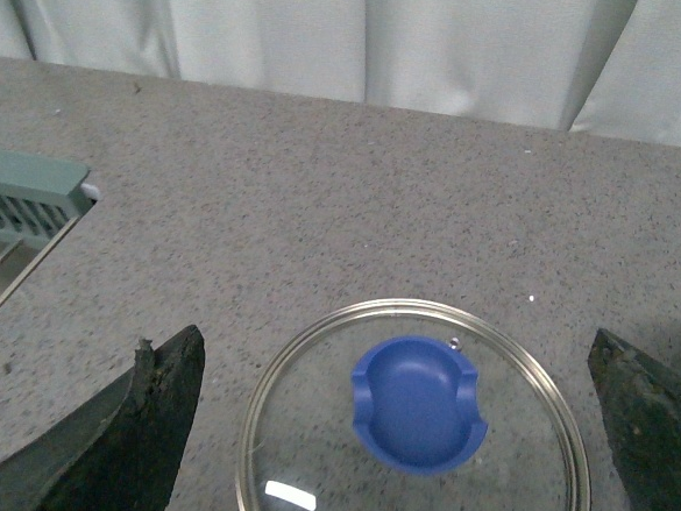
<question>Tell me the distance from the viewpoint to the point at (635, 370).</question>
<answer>3 inches</answer>
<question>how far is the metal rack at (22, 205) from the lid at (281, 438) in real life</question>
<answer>12 inches</answer>
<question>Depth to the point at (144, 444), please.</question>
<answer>3 inches</answer>
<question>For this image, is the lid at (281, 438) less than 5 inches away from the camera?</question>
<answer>no</answer>
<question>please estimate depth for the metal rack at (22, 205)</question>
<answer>15 inches</answer>
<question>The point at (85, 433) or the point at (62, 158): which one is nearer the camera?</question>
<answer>the point at (85, 433)</answer>
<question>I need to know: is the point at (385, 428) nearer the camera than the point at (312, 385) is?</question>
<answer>yes</answer>
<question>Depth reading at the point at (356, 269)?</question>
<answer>12 inches</answer>
